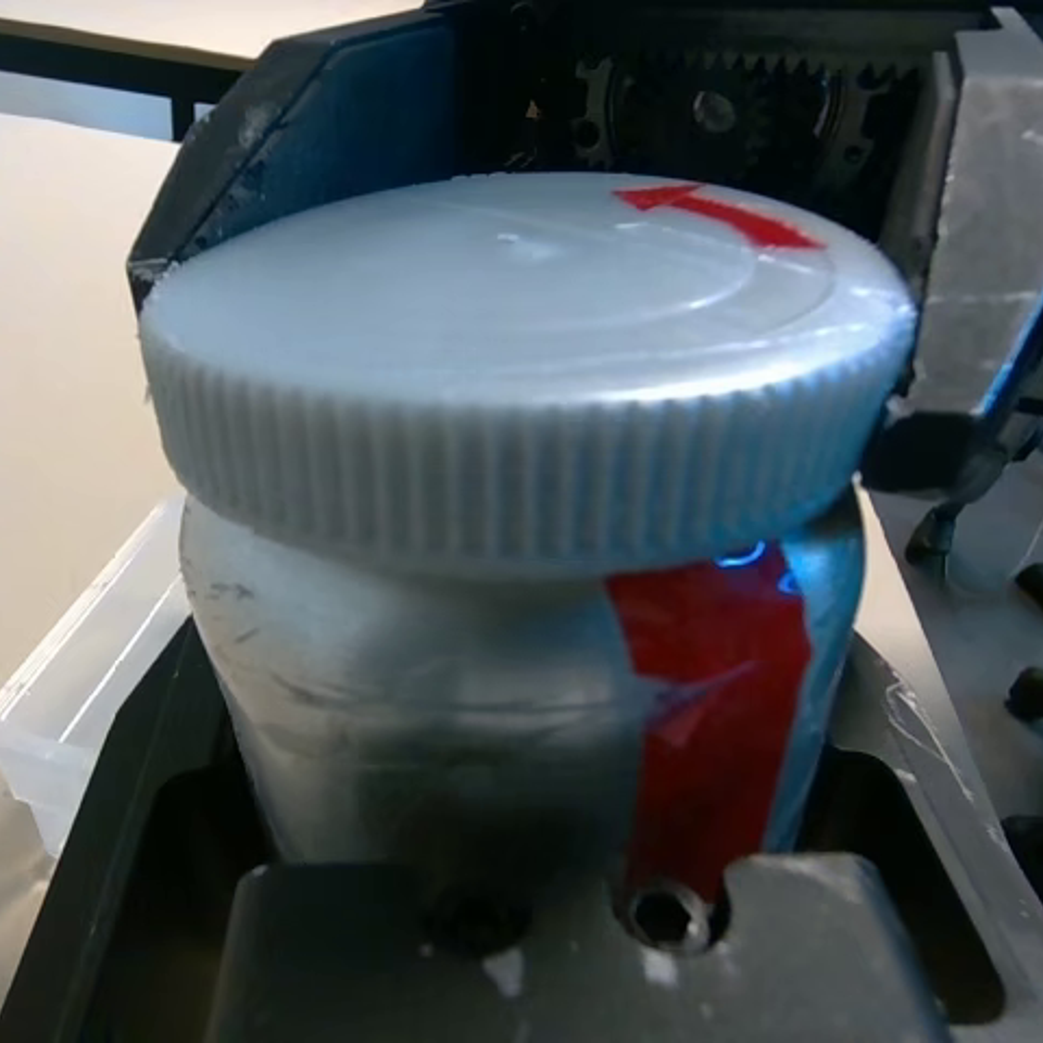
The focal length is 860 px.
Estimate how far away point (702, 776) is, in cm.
6.9
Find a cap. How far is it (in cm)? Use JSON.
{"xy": [498, 374], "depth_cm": 5.5}
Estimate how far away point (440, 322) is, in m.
0.063
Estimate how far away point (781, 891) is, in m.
0.059
